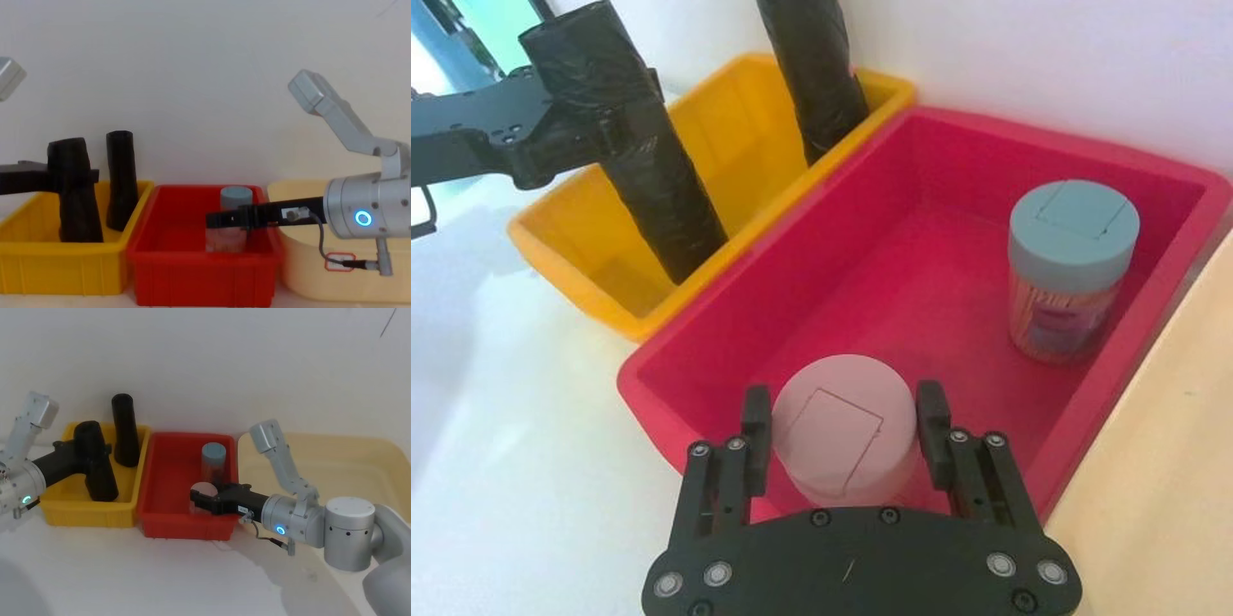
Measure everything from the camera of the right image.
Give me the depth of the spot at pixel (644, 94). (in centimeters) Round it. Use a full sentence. The distance between the lens and the spot at pixel (644, 94) is 25 centimeters.
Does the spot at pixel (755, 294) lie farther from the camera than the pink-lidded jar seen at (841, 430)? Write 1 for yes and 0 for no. 1
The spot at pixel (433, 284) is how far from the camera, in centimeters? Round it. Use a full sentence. The distance between the lens and the spot at pixel (433, 284) is 44 centimeters.
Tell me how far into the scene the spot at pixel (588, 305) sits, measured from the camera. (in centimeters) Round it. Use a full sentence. From where the picture was taken, the spot at pixel (588, 305) is about 27 centimeters away.
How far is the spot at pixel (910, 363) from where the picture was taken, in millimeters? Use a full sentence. The range from the camera to the spot at pixel (910, 363) is 281 millimeters.
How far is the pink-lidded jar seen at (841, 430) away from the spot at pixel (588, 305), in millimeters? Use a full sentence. A straight line from the pink-lidded jar seen at (841, 430) to the spot at pixel (588, 305) would be 176 millimeters long.
